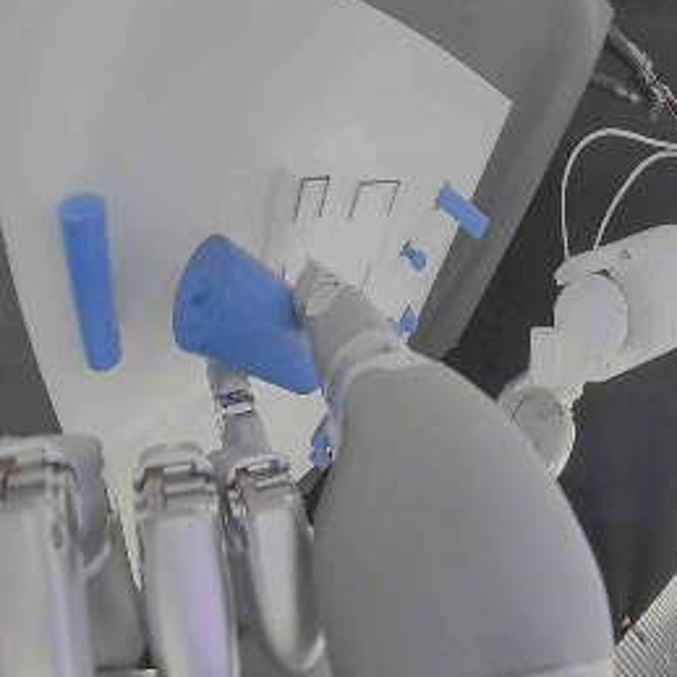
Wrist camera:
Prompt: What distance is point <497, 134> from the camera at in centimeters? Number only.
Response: 33.0

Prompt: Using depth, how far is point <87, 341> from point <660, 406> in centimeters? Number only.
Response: 110.6

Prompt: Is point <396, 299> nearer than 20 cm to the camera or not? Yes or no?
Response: No.

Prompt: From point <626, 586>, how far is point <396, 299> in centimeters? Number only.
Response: 115.6

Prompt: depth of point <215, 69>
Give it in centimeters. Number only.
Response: 10.8

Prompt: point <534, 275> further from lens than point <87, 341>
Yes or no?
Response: Yes.

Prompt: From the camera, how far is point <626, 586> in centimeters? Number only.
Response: 77.2

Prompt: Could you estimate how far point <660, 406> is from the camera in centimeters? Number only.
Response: 69.0

